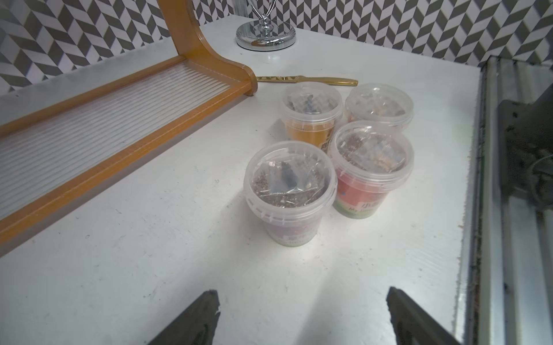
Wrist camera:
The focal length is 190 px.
**Question:** Relative to my gripper, is the round seed container at (312,107) on the left or the right?
**Answer:** right

**Question:** tcp to the round seed container at (312,107) along the approach axis, how far
Report lengths in cm. Digits only.
**Answer:** 15.4

**Question:** by how far is the round seed container at (312,107) above or below the gripper axis in the wrist cam image
Report lengths in cm. Digits only. Use signs: + is down.
**Answer:** -6.5

